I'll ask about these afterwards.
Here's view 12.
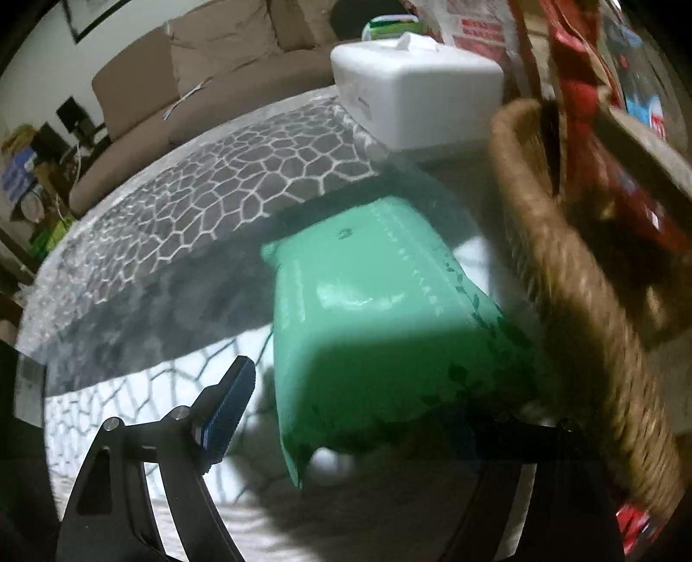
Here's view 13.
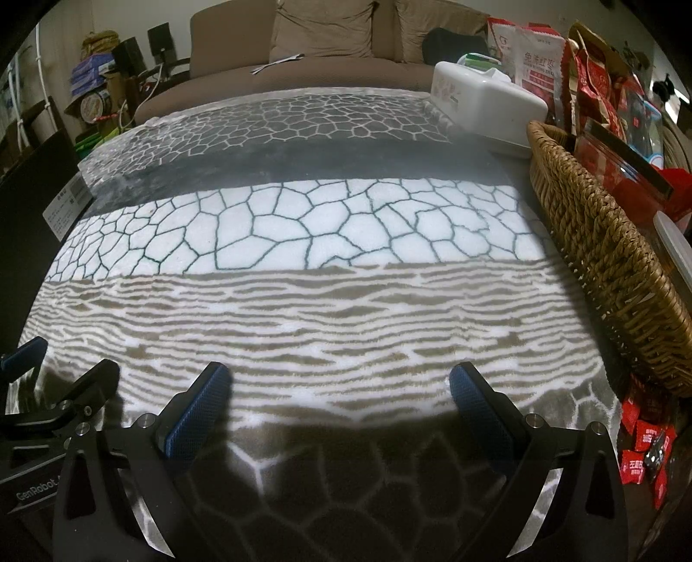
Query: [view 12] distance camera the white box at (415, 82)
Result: That's 148 mm.
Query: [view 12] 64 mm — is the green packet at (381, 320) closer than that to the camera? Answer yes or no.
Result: No
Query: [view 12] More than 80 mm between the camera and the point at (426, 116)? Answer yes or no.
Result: Yes
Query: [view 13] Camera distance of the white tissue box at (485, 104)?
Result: Depth: 211 mm.
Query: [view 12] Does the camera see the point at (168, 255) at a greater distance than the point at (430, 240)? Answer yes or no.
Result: Yes
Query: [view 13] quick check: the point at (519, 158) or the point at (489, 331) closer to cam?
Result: That's the point at (489, 331).
